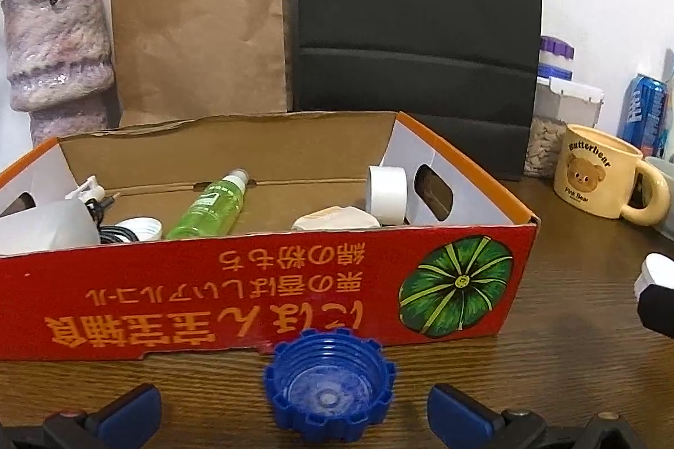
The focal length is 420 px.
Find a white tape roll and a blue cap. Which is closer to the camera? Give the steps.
White tape roll: pixel (387, 194), depth ≈ 28.9 cm
Blue cap: pixel (329, 387), depth ≈ 15.9 cm
Comparison: 15.9 < 28.9
Closer to the camera: blue cap
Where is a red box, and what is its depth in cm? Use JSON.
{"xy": [185, 297], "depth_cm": 17.7}
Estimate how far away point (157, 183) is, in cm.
37.8
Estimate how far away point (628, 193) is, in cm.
33.4
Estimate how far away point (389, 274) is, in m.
0.180
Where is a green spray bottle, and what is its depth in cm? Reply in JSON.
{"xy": [210, 211], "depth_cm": 27.1}
